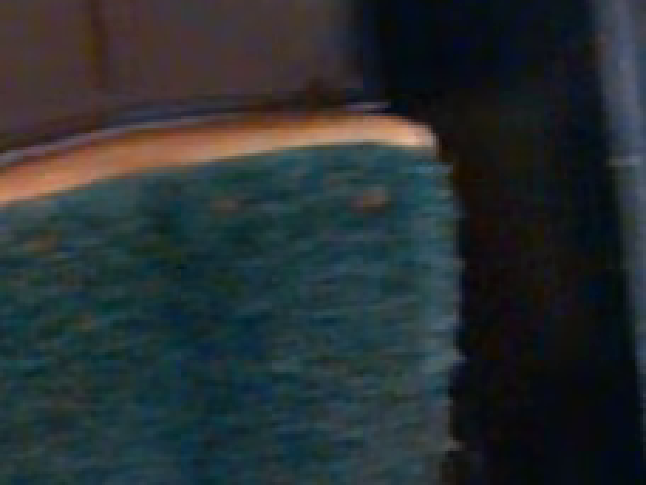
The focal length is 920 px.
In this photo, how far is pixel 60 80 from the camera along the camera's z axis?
9.6cm

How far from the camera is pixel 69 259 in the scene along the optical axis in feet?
0.240

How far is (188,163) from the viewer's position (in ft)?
0.251

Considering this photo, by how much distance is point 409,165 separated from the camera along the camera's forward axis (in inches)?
3.18

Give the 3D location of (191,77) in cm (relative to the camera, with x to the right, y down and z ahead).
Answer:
(-1.5, -1.8, 10.1)

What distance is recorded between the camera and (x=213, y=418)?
0.252 ft

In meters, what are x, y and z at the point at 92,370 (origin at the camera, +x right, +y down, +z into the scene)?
(-0.019, 0.011, 0.074)

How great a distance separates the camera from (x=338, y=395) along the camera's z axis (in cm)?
8.0

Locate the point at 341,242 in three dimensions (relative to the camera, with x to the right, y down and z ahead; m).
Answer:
(0.001, 0.000, 0.079)

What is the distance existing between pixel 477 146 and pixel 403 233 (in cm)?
1.9

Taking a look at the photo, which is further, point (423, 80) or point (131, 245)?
point (423, 80)

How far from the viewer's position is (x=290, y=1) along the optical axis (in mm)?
104

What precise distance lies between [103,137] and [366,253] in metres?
0.035

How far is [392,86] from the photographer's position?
0.105 m

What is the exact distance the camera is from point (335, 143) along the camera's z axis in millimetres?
79

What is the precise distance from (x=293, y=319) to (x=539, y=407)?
32 millimetres

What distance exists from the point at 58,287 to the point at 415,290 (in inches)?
1.20

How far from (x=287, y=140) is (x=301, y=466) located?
0.028 m
